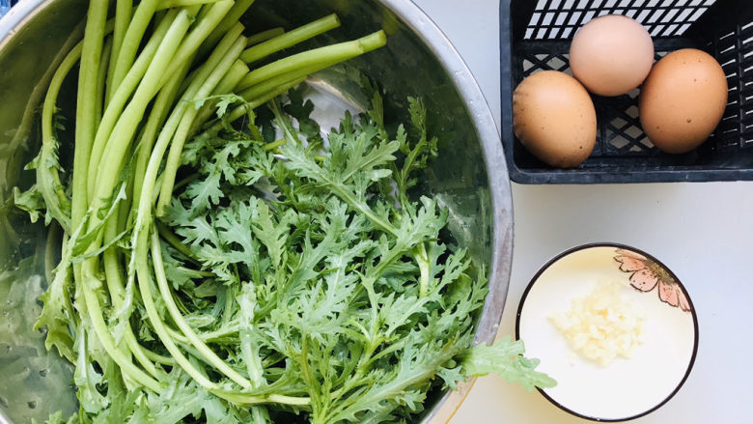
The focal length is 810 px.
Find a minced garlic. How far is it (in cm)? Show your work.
Pixel: (601, 325)
Endpoints: (549, 316), (642, 331)
Size in pixels = sqrt((642 - 549)^2 + (331 - 316)^2) = 94 px
Real size ≈ 5.4 cm
Depth = focal length * real size / size in pixels = 810 * 5.4 / 94 = 46.5 cm
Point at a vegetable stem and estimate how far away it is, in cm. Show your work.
Pixel: (315, 58)
Endpoints: (237, 87), (386, 37)
Size in pixels = sqrt((386 - 237)^2 + (87 - 37)^2) = 157 px
Real size ≈ 8.3 cm
Depth = focal length * real size / size in pixels = 810 * 8.3 / 157 = 42.8 cm
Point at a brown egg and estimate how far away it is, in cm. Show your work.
Pixel: (683, 100)
Endpoints: (664, 151), (702, 51)
Size in pixels = sqrt((702 - 664)^2 + (151 - 51)^2) = 107 px
Real size ≈ 5.8 cm
Depth = focal length * real size / size in pixels = 810 * 5.8 / 107 = 43.9 cm
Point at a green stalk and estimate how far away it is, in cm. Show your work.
Pixel: (108, 187)
Endpoints: (105, 350), (183, 11)
Size in pixels = sqrt((183 - 105)^2 + (350 - 11)^2) = 348 px
Real size ≈ 17.2 cm
Depth = focal length * real size / size in pixels = 810 * 17.2 / 348 = 40.0 cm
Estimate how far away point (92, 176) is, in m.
0.409
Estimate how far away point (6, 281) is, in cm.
42.0
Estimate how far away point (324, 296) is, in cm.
39.2
